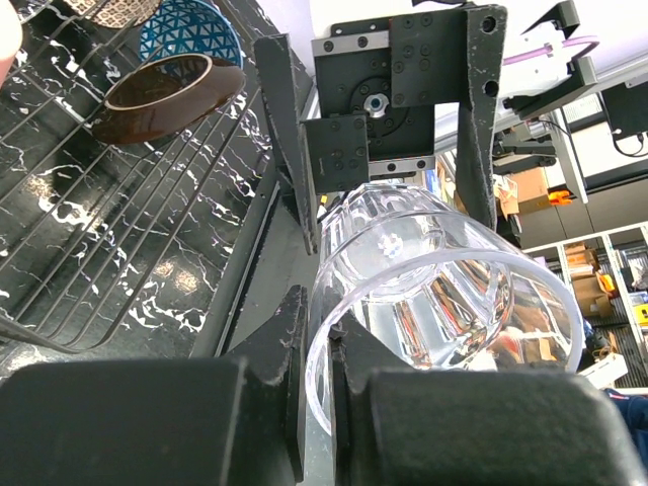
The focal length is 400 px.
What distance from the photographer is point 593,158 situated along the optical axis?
12.386ft

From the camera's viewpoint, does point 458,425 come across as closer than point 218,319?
Yes

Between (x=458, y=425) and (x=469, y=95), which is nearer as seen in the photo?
(x=458, y=425)

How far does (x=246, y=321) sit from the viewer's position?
506 millimetres

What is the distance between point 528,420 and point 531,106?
1.755ft

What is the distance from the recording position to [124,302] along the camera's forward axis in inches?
15.27

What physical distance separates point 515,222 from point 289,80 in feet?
16.20

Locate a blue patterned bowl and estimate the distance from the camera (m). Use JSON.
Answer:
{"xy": [187, 30], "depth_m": 0.419}

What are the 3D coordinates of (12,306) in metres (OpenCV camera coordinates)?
(-0.252, 0.048, 0.314)

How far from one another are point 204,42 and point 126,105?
4.71 inches

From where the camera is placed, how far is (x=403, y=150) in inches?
10.56

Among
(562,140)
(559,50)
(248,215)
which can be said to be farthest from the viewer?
(562,140)

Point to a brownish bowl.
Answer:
[157, 96]

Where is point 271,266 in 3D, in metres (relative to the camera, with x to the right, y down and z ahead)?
(-0.077, 0.029, 0.569)

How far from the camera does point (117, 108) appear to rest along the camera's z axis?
13.84 inches

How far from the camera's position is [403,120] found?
25.7cm

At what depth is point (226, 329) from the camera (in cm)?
48.1

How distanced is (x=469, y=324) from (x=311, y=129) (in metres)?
0.15

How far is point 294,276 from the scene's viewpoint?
600 mm
